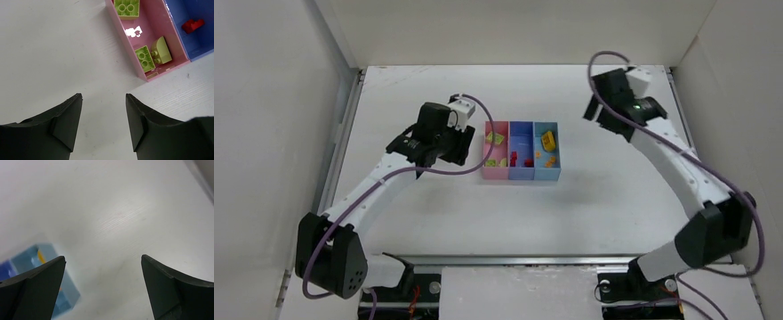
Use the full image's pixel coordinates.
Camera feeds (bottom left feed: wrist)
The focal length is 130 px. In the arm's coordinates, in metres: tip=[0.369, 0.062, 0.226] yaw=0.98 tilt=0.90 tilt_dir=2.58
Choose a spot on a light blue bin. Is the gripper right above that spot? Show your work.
Light blue bin: at (64, 284)
Going straight down, the gripper lands at: (109, 250)
Error right in the image ≈ -0.099 m
Error up in the image ≈ -0.072 m
Image right, in the arm's axes = (cos(yaw), sin(yaw)) = (cos(0.98), sin(0.98)) = (0.557, 0.830)
Image up, in the arm's axes = (-sin(yaw), cos(yaw)) = (-0.830, 0.557)
Move = error right × image right + error up × image up = -0.099 × (0.557, 0.830) + (-0.072) × (-0.830, 0.557) = (0.005, -0.122) m
New position = tip + move = (0.369, 0.062) + (0.005, -0.122) = (0.374, -0.060) m
Distance to move = √(0.005² + (-0.122)²) = 0.122 m
Lined up (within 0.02 m)? 0.122 ≥ 0.02, so no
